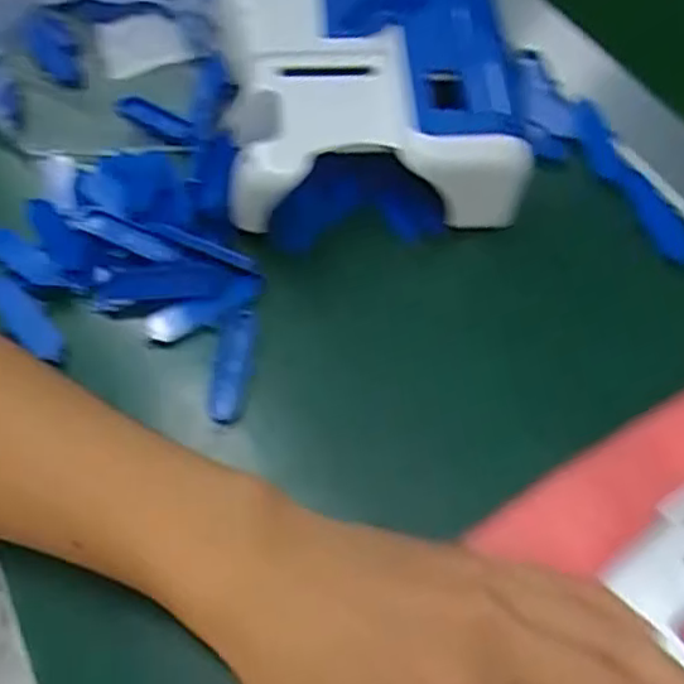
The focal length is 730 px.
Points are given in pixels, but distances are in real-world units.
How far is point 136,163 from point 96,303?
8.2 cm

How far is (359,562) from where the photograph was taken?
235 millimetres

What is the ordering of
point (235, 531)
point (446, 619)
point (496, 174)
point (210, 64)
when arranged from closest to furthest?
point (446, 619), point (235, 531), point (496, 174), point (210, 64)

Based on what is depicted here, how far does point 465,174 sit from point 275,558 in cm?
18.5

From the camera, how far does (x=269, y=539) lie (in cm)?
24.6

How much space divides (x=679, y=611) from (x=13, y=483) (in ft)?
0.776

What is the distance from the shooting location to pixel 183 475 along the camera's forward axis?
0.857 feet

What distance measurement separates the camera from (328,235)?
1.127 feet

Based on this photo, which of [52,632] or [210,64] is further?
[210,64]

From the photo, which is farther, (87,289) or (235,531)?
(87,289)

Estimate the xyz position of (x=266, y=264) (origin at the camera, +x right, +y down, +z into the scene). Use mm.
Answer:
(-35, -36, 339)

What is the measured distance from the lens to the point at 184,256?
335 millimetres

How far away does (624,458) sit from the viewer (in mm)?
293

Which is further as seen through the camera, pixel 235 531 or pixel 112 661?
pixel 112 661

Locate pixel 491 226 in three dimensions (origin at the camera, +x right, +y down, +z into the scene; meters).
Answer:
(0.071, -0.055, 0.348)

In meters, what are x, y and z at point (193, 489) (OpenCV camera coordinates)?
(-0.052, 0.052, 0.258)

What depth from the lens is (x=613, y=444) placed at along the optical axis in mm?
297

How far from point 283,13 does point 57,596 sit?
283 millimetres

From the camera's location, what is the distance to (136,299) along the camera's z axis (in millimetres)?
336

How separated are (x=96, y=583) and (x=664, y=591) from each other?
0.697 feet

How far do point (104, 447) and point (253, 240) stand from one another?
12.2 cm

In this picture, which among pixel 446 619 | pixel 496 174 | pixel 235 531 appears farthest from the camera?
pixel 496 174

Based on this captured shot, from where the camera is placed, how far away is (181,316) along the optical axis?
33.6cm
